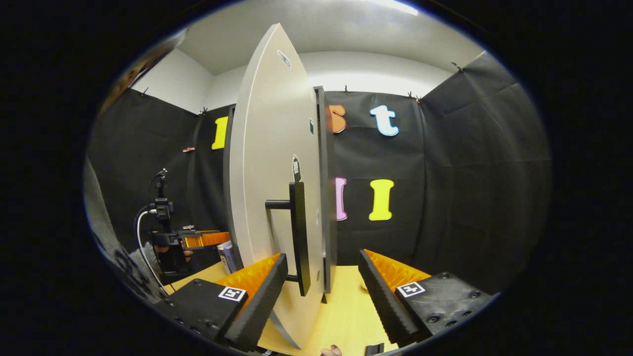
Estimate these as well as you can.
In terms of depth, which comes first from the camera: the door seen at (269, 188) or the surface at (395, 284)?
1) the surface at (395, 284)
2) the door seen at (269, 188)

1

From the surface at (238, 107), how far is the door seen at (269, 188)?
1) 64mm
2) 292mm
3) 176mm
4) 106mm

4

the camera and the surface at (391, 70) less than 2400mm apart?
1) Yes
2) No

1

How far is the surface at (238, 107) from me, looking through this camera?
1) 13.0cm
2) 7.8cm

1

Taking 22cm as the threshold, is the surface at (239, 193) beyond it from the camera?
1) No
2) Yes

1

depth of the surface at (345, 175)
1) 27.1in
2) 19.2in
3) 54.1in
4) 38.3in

4

